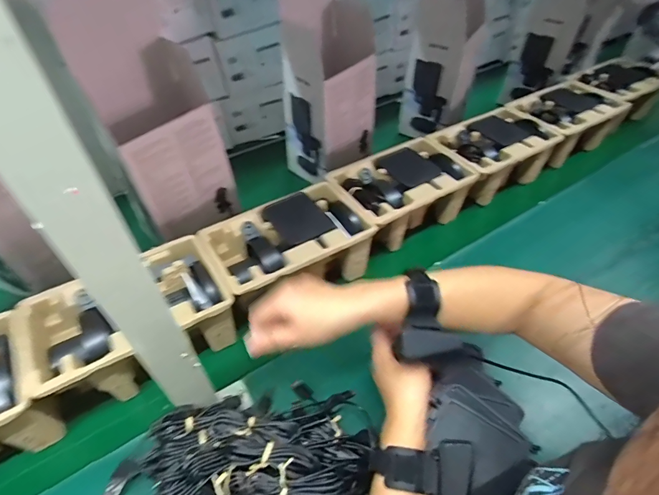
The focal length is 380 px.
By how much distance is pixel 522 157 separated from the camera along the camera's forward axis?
682 millimetres

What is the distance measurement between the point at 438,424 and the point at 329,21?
2.286ft

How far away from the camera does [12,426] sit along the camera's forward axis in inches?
15.52

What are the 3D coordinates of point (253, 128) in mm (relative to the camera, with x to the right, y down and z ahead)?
(-178, -280, 893)

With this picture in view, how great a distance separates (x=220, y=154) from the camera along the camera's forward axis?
61.5 cm

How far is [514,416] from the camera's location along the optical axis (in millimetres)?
451

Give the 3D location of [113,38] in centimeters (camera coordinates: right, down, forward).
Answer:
(-37.6, -36.3, 66.3)

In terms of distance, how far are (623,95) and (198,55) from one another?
2.881ft

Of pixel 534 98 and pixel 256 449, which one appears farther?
pixel 534 98

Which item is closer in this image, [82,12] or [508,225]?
[82,12]

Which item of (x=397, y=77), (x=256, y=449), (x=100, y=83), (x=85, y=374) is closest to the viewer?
(x=256, y=449)

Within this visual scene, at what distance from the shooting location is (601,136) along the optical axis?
83.4 cm

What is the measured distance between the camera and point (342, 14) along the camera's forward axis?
2.338 feet

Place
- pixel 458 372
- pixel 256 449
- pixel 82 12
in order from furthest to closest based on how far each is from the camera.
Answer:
pixel 82 12, pixel 458 372, pixel 256 449

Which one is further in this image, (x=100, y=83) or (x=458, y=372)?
(x=100, y=83)

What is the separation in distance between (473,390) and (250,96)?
28.02 inches

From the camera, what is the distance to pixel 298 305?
38.9cm

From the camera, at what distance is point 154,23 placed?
663 mm

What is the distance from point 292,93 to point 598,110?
611 millimetres

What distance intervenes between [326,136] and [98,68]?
1.381ft

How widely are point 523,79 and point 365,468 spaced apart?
0.953m

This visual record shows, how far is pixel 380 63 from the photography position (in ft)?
3.514

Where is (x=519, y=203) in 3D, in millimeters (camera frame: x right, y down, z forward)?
(368, -85, 734)
